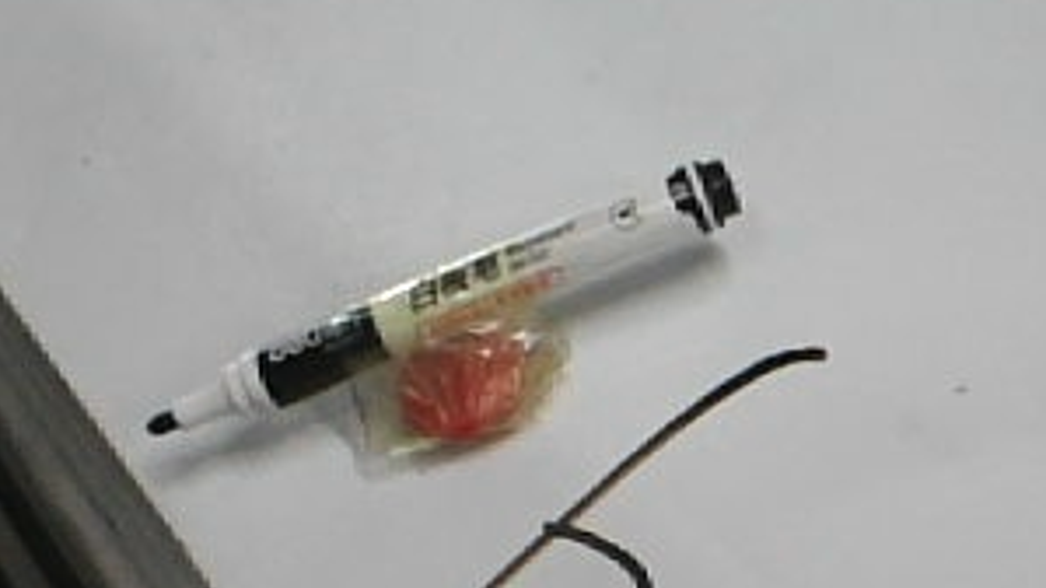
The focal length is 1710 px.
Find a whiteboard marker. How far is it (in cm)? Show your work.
Location: (617, 236)
Opposite edges: (148, 427), (730, 186)
Span in the image = √((730 - 148)² + (427 - 186)²) = 630 px
Physical span ≈ 14.3 cm
Depth = focal length × physical span / span in the image = 1710 × 14.3 / 630 = 38.8 cm
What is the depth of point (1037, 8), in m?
0.38
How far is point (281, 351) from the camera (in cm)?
37.5
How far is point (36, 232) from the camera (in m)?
0.45
